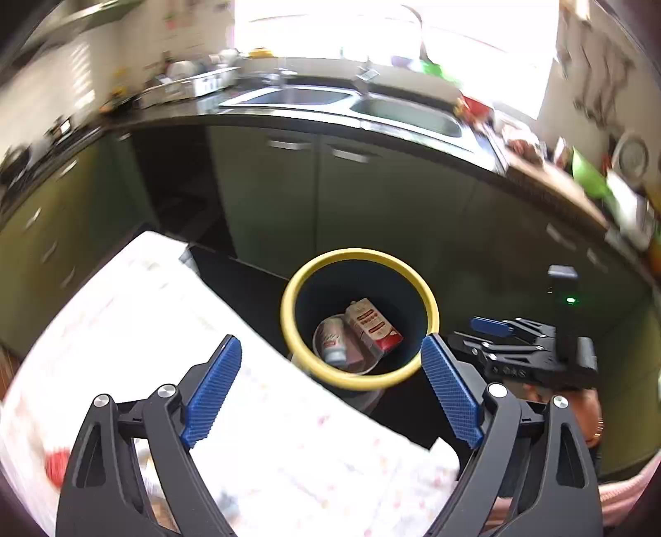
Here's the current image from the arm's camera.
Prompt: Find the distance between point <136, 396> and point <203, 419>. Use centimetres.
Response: 24.9 cm.

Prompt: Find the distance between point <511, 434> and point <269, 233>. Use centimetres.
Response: 93.5 cm.

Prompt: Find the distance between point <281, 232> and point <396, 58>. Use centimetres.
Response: 85.6 cm.

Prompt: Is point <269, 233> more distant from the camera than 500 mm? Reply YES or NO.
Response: YES.

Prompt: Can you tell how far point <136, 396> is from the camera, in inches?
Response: 8.2 in.

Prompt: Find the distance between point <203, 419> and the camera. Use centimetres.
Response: 7.0 cm.

